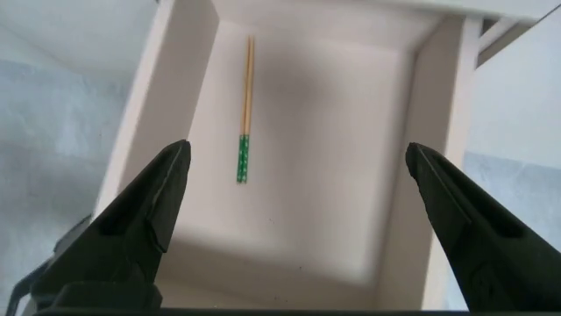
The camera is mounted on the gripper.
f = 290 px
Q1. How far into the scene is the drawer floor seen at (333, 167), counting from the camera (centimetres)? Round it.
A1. 41cm.

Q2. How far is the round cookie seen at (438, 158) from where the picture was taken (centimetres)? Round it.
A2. I can't answer that: there isn't a round cookie in the photo.

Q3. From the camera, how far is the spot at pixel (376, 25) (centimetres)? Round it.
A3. 37cm.

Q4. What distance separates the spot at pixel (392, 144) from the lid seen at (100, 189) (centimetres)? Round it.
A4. This photo doesn't show any lid.

